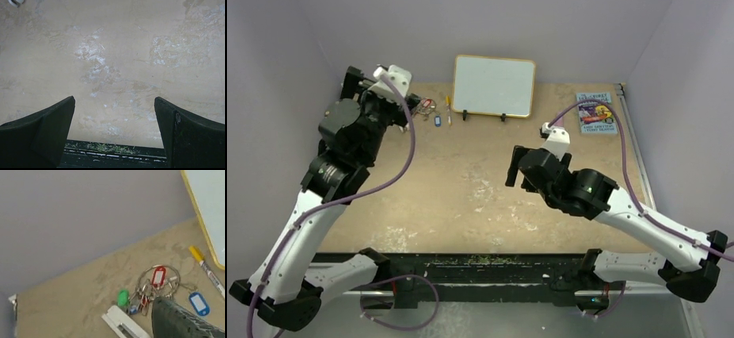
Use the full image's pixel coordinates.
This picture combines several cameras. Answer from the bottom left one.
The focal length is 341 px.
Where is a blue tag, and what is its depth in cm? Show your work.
Position in the image: (200, 304)
Endpoints: (191, 292), (206, 315)
Size in pixels = √((206 − 191)² + (315 − 292)²) = 27 px
Actual size ≈ 4.7 cm
Depth = focal length × actual size ÷ size in pixels = 341 × 4.7 ÷ 27 = 59.4 cm
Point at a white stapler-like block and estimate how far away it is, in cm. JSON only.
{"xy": [126, 329], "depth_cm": 61.4}
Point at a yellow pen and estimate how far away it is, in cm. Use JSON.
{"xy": [211, 276], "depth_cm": 61.2}
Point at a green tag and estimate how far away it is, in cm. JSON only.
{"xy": [124, 297], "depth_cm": 67.1}
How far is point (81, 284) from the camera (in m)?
0.756
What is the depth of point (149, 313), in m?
0.632
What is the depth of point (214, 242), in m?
0.591
